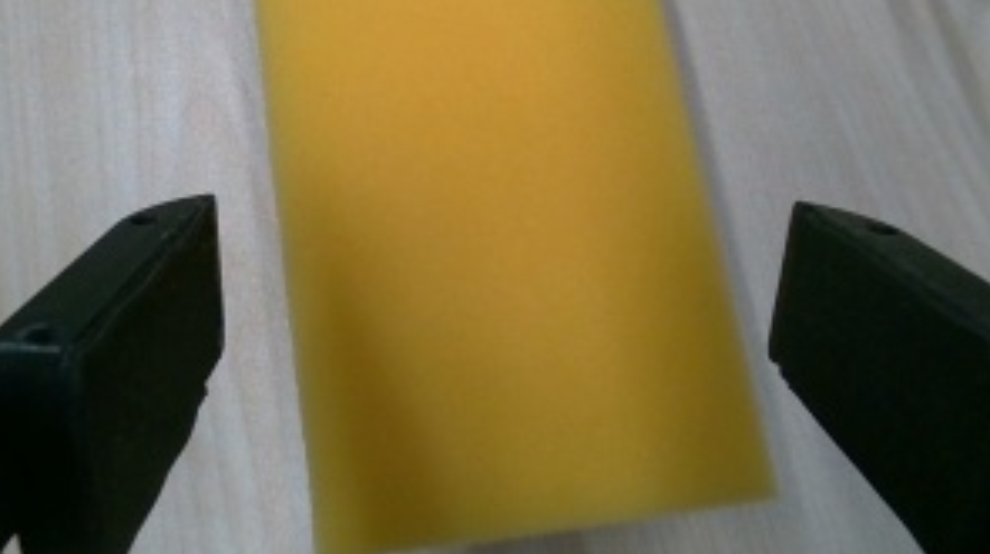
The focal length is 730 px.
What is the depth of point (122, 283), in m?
0.072
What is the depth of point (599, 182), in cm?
11.3
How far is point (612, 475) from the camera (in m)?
0.107
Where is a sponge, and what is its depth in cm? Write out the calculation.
Position in the image: (528, 391)
Opposite edges: (284, 241), (695, 171)
Apparent size = sqrt((695 - 284)**2 + (241 - 171)**2) = 417 px
Physical size ~ 6.6 cm
Distance from the camera = focal length * physical size / apparent size = 730 * 6.6 / 417 = 11.6 cm
